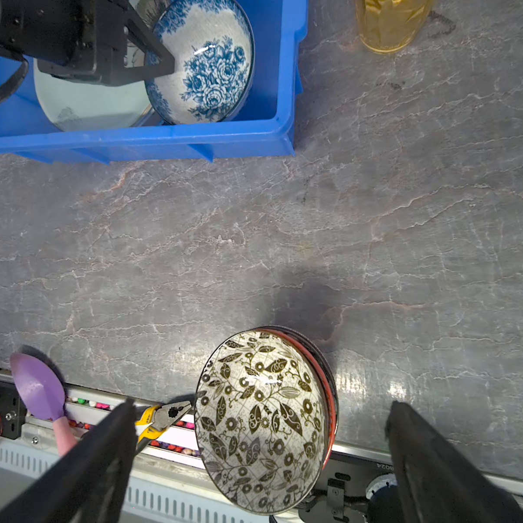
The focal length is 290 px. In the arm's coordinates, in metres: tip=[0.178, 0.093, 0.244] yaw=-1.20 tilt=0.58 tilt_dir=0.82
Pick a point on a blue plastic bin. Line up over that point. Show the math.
Blue plastic bin: pixel (14, 127)
Spot straight below the gripper: (317, 311)
Error right in the picture ≈ -0.359 m
Error up in the picture ≈ 0.205 m
Picture right, in the arm's axes = (cos(yaw), sin(yaw)) = (cos(-1.20), sin(-1.20)) = (0.362, -0.932)
Picture up, in the arm's axes = (-sin(yaw), cos(yaw)) = (0.932, 0.362)
Move = error right × picture right + error up × picture up = -0.359 × (0.362, -0.932) + 0.205 × (0.932, 0.362) = (0.061, 0.409) m
Goal = tip + move = (0.178, 0.093) + (0.061, 0.409) = (0.239, 0.502) m
Length of the move = √(0.061² + 0.409²) = 0.414 m
Lined up before moving (within 0.02 m)? 0.414 ≥ 0.02, so no
